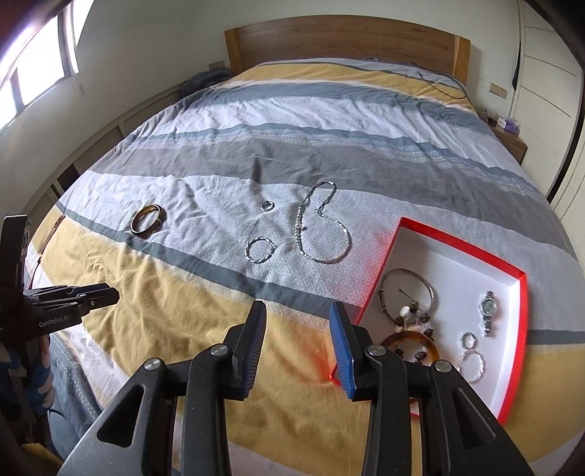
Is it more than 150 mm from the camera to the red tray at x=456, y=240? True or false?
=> True
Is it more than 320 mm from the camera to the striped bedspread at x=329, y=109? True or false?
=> True
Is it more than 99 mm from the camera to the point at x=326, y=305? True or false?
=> True
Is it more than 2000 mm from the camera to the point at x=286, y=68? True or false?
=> False
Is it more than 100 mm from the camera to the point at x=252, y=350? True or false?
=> False
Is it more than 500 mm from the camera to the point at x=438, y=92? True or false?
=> True
